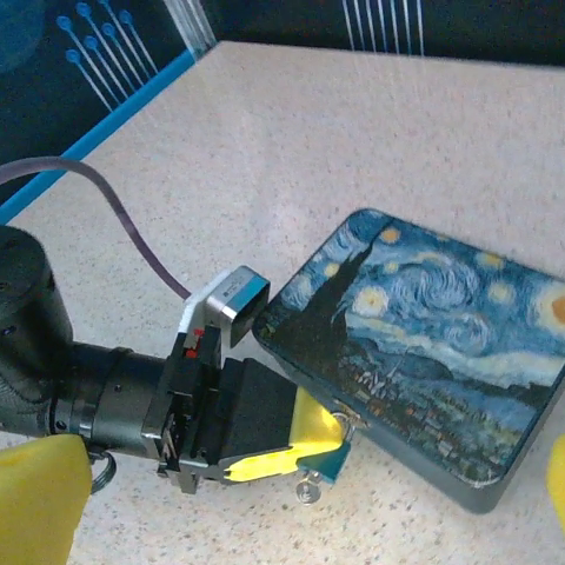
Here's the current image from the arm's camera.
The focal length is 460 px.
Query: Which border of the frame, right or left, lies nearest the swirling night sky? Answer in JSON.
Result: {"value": "right"}
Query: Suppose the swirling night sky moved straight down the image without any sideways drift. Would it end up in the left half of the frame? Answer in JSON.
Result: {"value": "no"}
